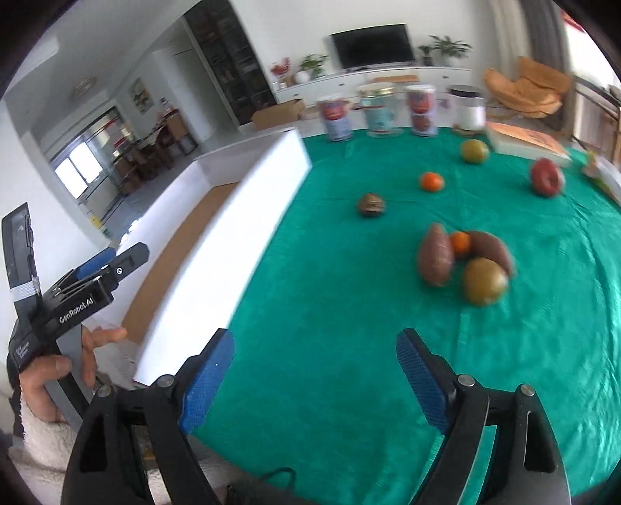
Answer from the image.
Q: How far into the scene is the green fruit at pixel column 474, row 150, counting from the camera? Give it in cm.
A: roughly 32.3cm
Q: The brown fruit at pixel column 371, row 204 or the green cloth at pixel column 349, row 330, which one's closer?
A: the green cloth
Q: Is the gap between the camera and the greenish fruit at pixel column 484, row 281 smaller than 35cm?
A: yes
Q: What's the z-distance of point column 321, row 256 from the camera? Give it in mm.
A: roughly 318mm
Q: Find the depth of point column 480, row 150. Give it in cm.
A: roughly 31.6cm
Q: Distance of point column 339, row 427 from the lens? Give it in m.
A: roughly 0.183m
